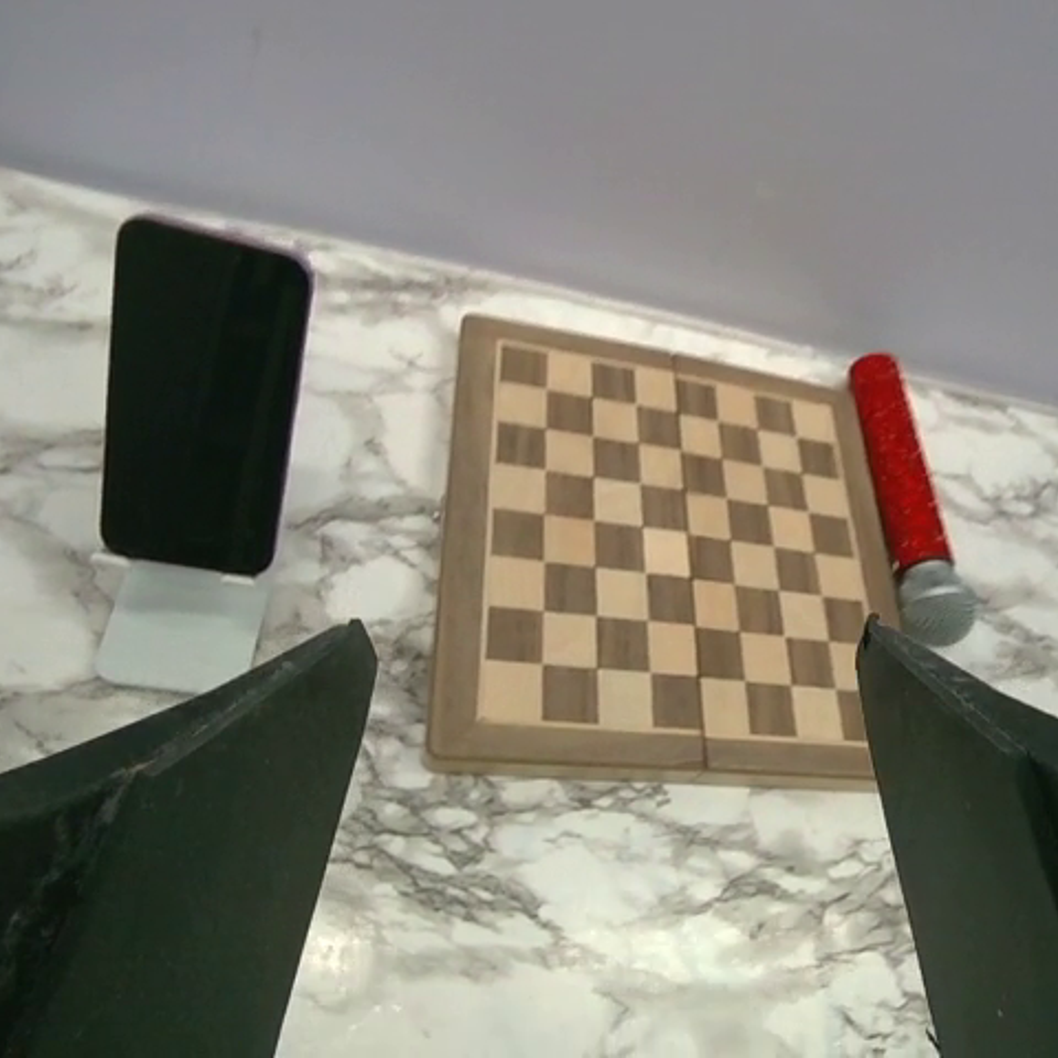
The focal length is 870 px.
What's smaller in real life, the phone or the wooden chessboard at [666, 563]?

The phone.

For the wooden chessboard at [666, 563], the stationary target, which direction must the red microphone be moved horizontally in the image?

Left.

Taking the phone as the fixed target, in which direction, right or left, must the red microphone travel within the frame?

Left.

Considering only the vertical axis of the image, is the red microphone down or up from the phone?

Down.

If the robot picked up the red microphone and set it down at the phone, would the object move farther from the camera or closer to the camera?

Closer.

